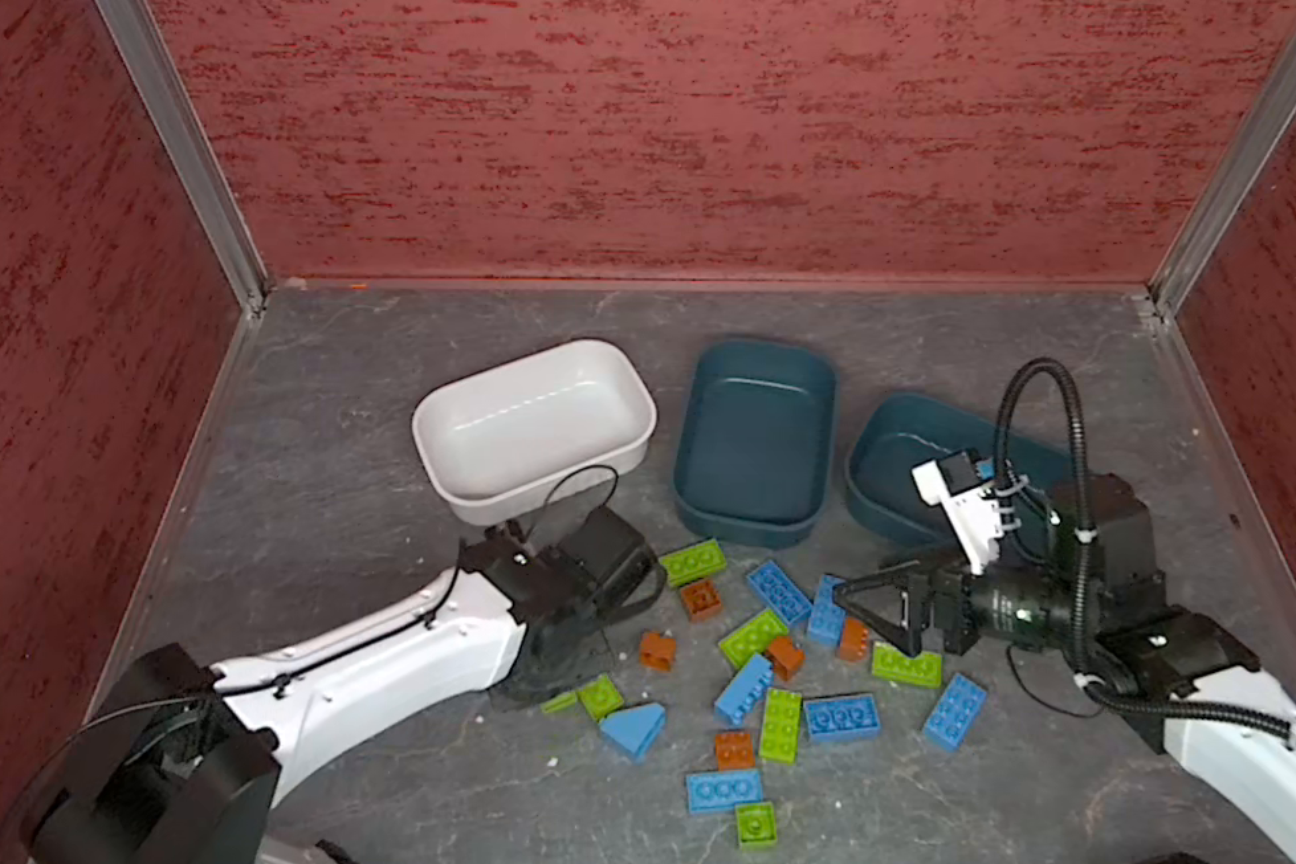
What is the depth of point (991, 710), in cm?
89.4
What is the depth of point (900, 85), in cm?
105.3
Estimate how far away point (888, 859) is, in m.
0.810
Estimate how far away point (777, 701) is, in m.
0.891
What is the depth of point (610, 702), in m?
0.890
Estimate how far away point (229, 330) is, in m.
1.255
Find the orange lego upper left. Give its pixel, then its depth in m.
(701, 599), 0.957 m
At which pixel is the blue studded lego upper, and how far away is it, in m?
(823, 627), 0.929 m
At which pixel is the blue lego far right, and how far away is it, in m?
(958, 710), 0.876 m
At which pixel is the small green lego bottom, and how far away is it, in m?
(757, 822), 0.840 m
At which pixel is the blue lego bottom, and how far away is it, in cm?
(708, 791), 83.5 cm
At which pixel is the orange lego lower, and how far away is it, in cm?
(733, 753), 84.8 cm
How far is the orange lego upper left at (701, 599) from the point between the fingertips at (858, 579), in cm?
21.3
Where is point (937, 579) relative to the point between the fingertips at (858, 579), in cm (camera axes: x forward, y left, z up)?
-8.8, -4.1, 1.8
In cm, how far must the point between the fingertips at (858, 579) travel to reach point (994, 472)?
15.1
